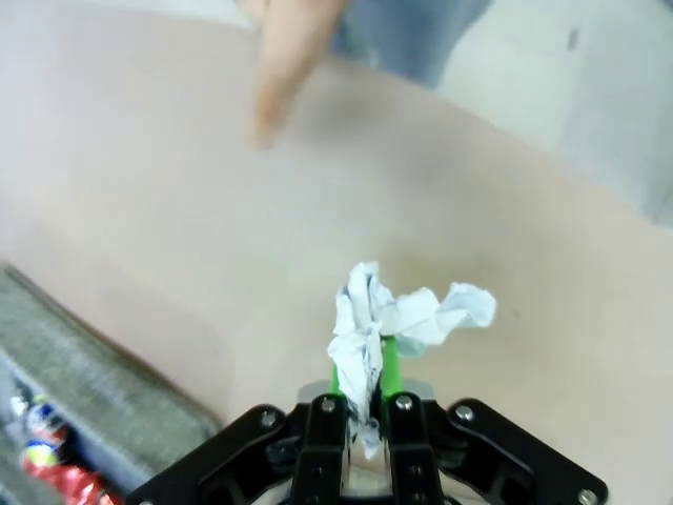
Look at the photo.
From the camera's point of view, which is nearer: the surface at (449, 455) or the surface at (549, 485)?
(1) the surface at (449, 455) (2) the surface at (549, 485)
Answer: 2
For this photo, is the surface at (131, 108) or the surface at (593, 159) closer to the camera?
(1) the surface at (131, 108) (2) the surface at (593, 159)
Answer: 1
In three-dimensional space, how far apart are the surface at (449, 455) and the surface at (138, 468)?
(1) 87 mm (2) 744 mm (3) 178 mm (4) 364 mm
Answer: 3
